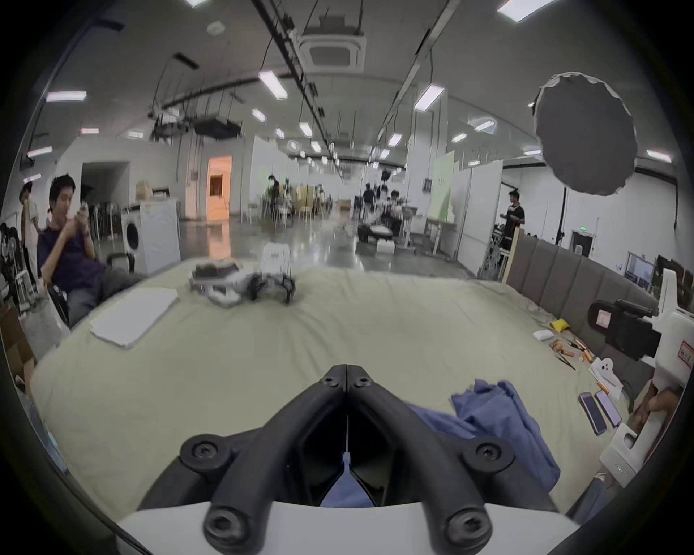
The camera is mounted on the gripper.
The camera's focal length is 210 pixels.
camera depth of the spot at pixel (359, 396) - 8 centimeters.
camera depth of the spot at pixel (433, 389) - 37 centimeters.
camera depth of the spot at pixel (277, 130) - 576 centimeters.
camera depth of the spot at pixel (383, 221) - 428 centimeters.
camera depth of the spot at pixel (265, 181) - 595 centimeters.
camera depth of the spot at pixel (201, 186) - 533 centimeters.
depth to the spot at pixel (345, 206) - 662 centimeters.
